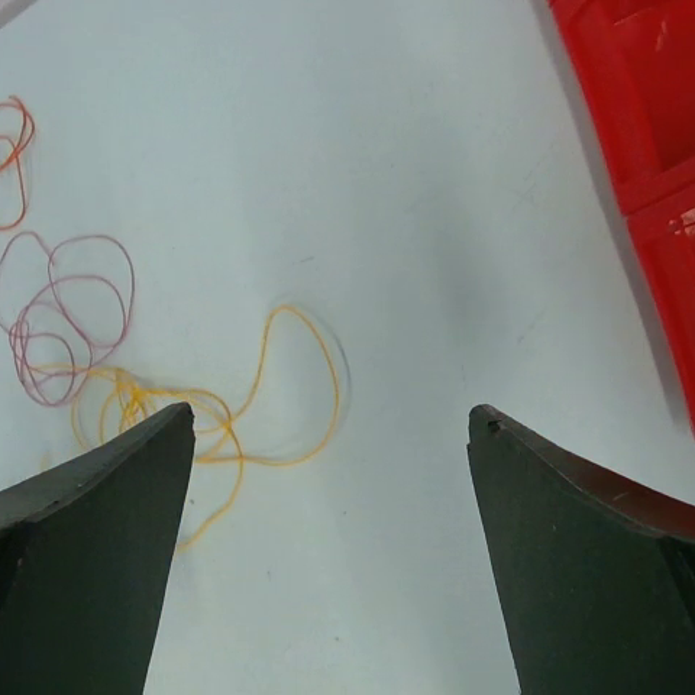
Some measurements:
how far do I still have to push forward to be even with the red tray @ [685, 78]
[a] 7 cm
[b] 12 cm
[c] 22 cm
[c]
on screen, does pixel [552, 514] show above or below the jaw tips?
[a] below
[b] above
[a]
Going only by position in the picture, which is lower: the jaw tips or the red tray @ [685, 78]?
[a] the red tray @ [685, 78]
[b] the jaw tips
[b]
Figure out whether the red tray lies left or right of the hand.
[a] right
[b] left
[a]
